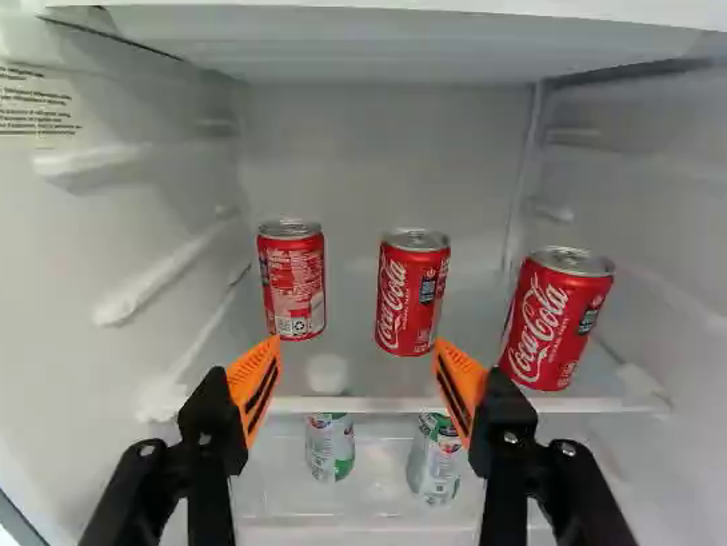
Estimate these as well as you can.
(1) What's the camera's distance to the shelf at [598, 405] (centimeters)? Answer in a sentence.
Solution: Its depth is about 24.1 cm.
(2) Need depth of the point at [376, 499] from the camera. In centimeters, please. Answer in a sentence.
Solution: The depth is 33.4 cm.
(3) For this image, is the point at [222, 242] less than 20 cm away from the camera?
Solution: no
